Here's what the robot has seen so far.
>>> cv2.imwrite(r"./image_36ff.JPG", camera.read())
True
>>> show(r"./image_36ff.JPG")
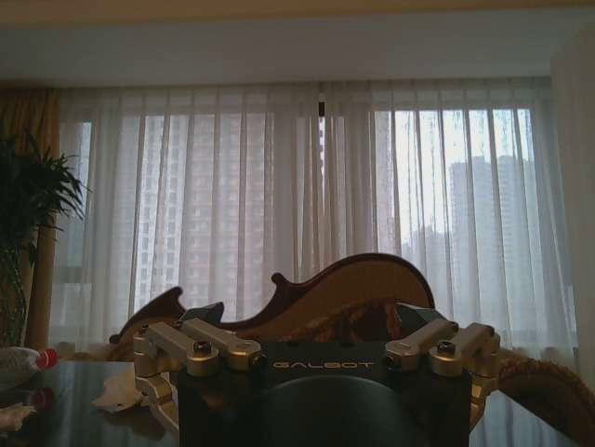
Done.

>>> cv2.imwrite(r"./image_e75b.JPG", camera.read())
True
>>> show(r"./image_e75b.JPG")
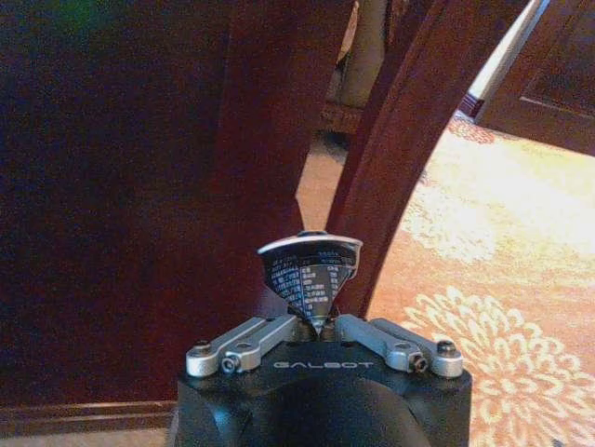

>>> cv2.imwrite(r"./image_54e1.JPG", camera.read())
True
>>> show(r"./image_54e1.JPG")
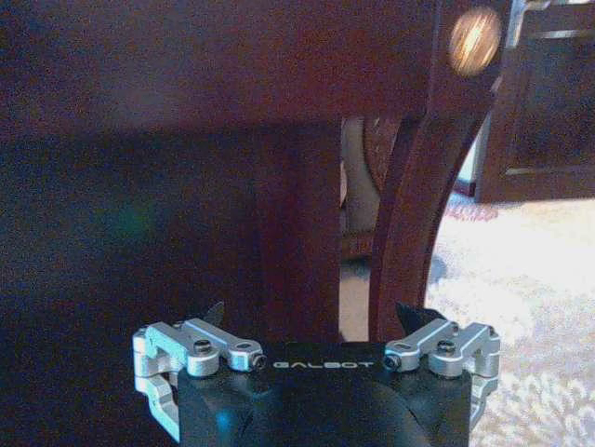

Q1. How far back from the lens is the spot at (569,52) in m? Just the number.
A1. 1.66

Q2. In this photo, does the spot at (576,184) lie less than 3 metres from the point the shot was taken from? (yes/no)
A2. Yes.

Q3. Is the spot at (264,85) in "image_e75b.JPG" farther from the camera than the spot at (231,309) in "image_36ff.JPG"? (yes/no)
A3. No.

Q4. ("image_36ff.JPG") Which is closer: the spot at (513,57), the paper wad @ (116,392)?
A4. paper wad @ (116,392)

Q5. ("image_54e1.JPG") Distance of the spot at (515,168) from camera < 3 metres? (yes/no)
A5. Yes.

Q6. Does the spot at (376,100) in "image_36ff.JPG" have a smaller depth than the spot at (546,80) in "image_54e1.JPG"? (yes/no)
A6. No.

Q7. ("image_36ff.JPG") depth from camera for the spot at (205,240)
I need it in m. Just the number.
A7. 2.62

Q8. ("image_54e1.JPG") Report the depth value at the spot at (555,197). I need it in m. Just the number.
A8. 1.93

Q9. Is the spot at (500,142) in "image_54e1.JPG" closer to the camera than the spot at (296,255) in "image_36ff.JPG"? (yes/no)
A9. Yes.

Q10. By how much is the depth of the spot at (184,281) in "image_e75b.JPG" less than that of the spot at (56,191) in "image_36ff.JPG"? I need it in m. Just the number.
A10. 1.58

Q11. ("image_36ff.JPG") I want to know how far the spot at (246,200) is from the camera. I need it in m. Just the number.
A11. 2.65

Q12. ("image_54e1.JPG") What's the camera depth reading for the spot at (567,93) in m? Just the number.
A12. 1.73

